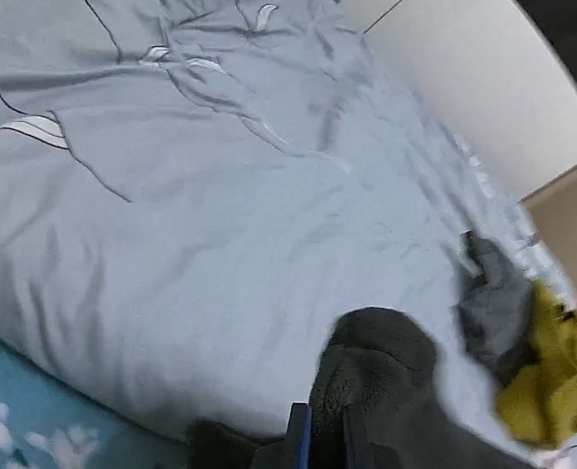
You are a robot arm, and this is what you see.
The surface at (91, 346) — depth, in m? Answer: around 0.18 meters
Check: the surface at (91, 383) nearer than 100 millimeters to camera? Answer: no
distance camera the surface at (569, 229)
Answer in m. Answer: around 2.01 meters
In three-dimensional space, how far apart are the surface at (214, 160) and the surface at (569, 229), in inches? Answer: around 99 inches
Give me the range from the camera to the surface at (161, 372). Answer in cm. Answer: around 20 centimeters
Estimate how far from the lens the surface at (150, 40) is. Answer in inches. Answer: around 13 inches
